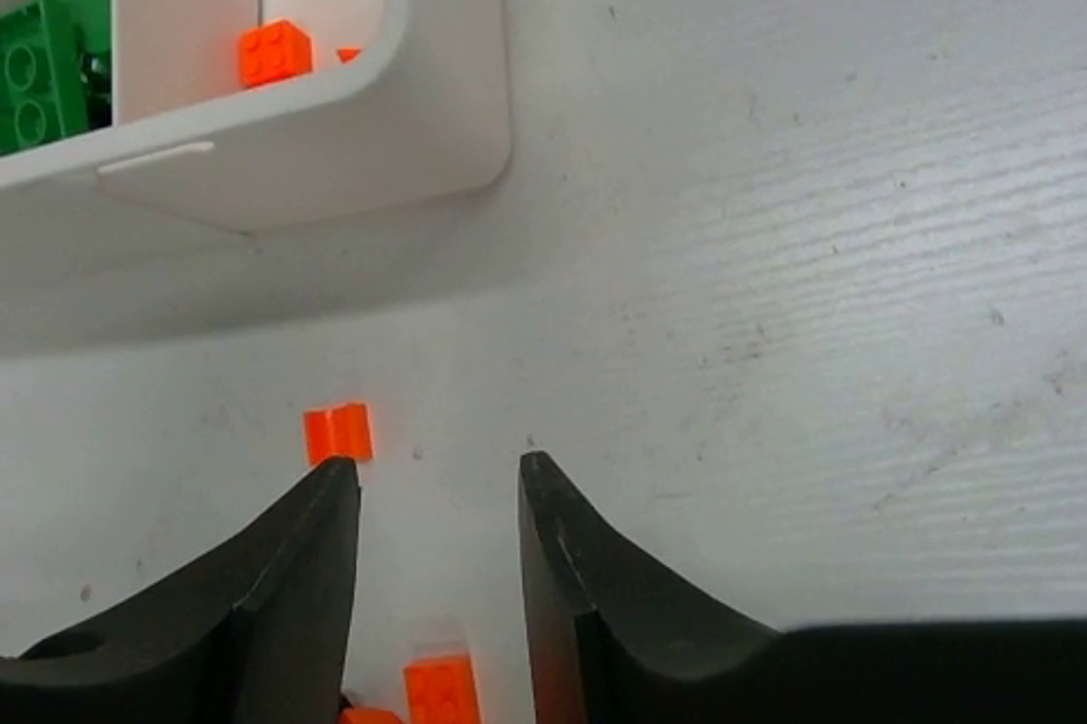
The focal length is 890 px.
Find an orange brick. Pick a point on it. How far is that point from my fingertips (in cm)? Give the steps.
Where the fingertips would meet: at (437, 473), depth ≈ 14.9 cm
Orange brick: at (276, 50), depth ≈ 25.2 cm
Ahead = object depth − fingertip depth = 25.2 − 14.9 = 10.3 cm
Right of the fingertips ≈ -4.9 cm
Down from the fingertips ≈ -10.7 cm
Distance = √(ahead² + right² + down²) = √(10.3² + (-4.9)² + (-10.7)²) = 15.6 cm
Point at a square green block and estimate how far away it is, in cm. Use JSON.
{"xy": [28, 54], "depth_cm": 25.6}
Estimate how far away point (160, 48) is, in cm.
22.4
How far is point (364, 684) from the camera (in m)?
0.25
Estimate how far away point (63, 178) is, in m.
0.18
